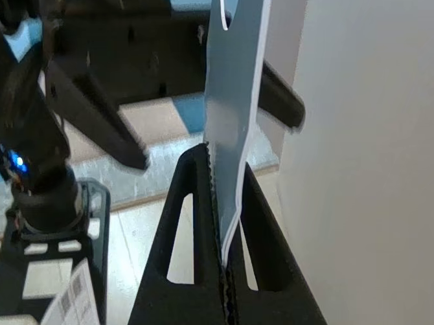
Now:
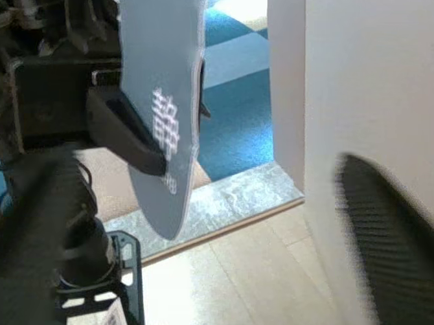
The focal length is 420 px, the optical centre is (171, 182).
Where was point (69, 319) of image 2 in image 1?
[30, 266]
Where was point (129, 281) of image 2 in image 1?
[95, 233]
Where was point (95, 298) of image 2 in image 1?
[59, 247]
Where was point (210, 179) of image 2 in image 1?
[188, 131]
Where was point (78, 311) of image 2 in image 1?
[40, 258]
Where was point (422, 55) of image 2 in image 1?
[427, 38]
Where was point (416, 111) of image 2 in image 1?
[409, 96]
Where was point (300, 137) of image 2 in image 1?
hidden
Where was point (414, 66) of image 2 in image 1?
[416, 48]
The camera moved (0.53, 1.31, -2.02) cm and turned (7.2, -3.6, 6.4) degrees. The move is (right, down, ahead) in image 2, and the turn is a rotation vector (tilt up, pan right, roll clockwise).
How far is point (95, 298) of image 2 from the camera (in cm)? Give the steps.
In image 1: (59, 247)
Lens distortion: small
Without the rotation = (59, 247) rotated by (-7.2, 3.6, -6.4) degrees = (95, 312)
Shift in y = 312 - 298 = 14 px
Pixels from centre = 312 - 182 = 130 px
Depth = (focal length · move down - pixels from centre · move ahead) / shift = (420 · 1.31 - 130 · (-2.02)) / 14 = (550.2 - (-262.6)) / 14 = 812.8 / 14 = 58.1 cm
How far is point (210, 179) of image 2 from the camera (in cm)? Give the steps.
In image 1: (188, 131)
Lens distortion: small
Without the rotation = (188, 131) rotated by (-7.2, 3.6, -6.4) degrees = (211, 181)
Shift in y = 181 - 179 = 2 px, too small to triangulate
Depth ≈ 156.9 cm
